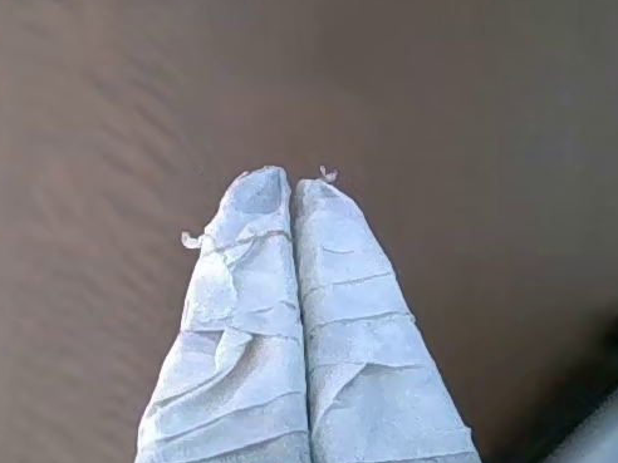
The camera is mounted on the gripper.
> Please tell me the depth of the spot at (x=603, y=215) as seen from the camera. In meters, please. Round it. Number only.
0.70
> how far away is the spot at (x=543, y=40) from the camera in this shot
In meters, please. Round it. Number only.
0.69
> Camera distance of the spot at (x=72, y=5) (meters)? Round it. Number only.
0.64
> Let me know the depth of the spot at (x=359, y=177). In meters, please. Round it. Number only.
0.67
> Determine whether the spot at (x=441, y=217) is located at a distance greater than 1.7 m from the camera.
No.
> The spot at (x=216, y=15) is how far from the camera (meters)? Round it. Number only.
0.65
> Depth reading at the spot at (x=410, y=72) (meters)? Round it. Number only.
0.68
